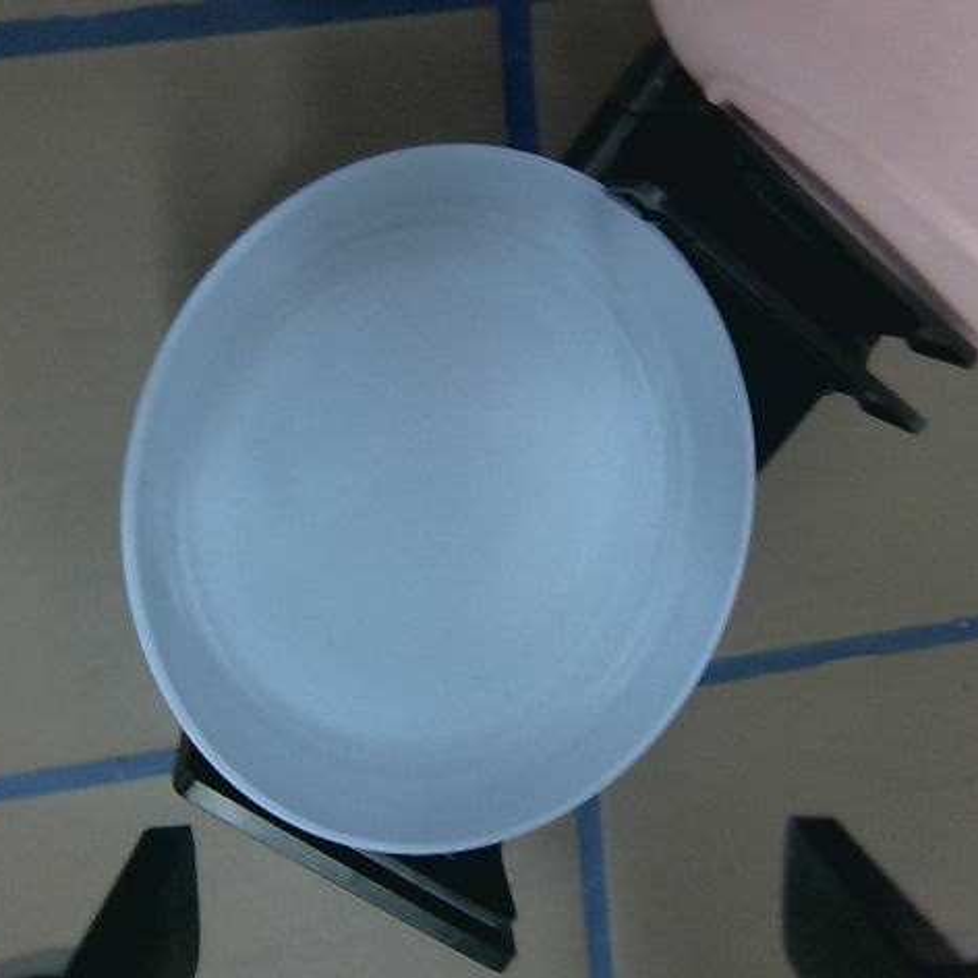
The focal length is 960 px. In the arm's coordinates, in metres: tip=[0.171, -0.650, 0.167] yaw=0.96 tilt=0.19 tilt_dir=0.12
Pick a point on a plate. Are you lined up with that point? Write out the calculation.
Plate: pixel (436, 502)
Spot straight below the gripper: (387, 557)
Error right in the image ≈ 0.016 m
Error up in the image ≈ 0.017 m
Image right, in the arm's axes = (cos(yaw), sin(yaw)) = (cos(0.96), sin(0.96)) = (0.574, 0.819)
Image up, in the arm's axes = (-sin(yaw), cos(yaw)) = (-0.819, 0.574)
Move = error right · image right + error up · image up = 0.016 · (0.574, 0.819) + 0.017 · (-0.819, 0.574) = (-0.005, 0.023) m
New position = tip + move = (0.171, -0.650) + (-0.005, 0.023) = (0.166, -0.627) m
Distance to move = √((-0.005)² + 0.023²) = 0.024 m
Lined up (within 0.02 m)? 0.024 ≥ 0.02, so no
